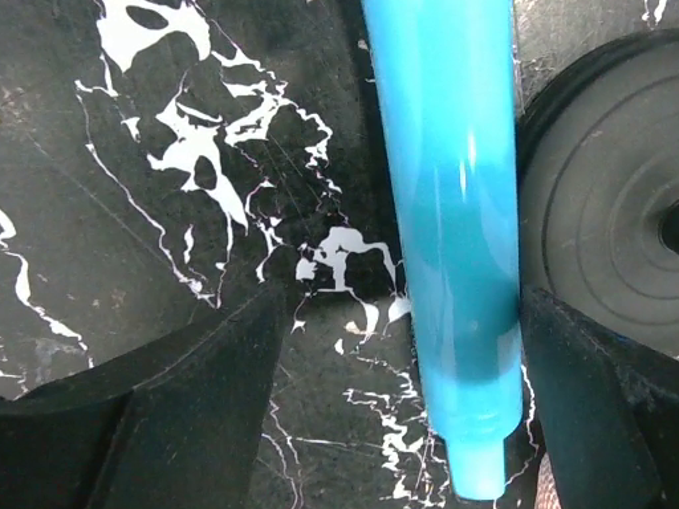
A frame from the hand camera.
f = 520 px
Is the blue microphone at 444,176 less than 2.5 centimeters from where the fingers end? no
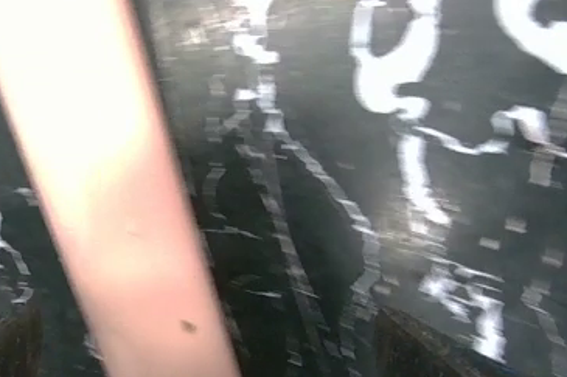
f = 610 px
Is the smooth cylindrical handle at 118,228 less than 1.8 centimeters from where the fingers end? no
